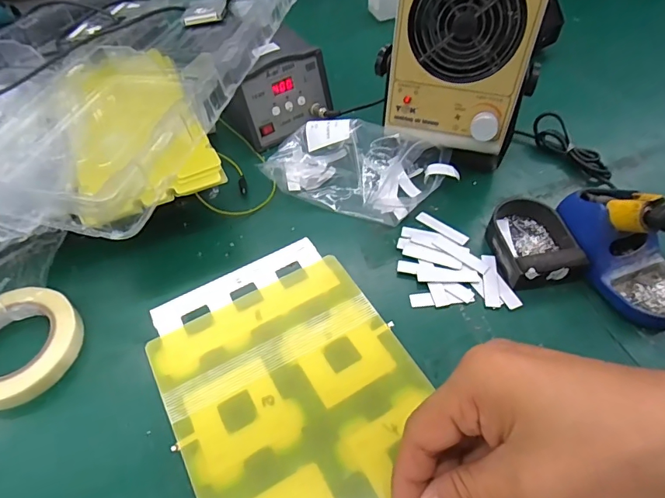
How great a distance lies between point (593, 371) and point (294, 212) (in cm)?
39.3

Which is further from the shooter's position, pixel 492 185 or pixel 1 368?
pixel 492 185

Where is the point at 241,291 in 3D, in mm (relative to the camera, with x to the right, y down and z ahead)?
(-62, 29, 305)

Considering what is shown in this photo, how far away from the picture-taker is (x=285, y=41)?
0.58m

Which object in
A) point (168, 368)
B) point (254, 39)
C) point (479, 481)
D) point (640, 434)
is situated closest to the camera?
point (640, 434)

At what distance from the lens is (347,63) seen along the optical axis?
29.17 inches

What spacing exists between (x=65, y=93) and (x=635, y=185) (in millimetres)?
677

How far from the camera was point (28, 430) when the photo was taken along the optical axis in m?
0.39

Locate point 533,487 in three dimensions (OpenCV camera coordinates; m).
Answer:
(0.076, 0.090, 0.167)

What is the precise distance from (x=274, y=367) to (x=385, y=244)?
25.8cm

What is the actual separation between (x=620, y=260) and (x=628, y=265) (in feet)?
0.06

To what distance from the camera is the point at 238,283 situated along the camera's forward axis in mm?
309

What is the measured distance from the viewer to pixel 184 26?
2.025 ft

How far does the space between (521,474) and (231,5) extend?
26.78 inches

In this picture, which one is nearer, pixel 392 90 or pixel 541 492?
pixel 541 492

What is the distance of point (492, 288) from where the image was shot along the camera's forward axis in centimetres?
45.6

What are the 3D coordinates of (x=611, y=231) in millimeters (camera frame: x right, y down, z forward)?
(270, -17, 427)

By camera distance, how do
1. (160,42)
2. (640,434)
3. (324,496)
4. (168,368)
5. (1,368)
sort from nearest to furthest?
(640,434) → (324,496) → (168,368) → (1,368) → (160,42)

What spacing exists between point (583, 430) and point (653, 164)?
1.694ft

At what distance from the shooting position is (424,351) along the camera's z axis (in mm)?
416

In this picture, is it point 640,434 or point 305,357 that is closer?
point 640,434

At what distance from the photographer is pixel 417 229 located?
502mm

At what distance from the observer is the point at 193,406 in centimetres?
25.5
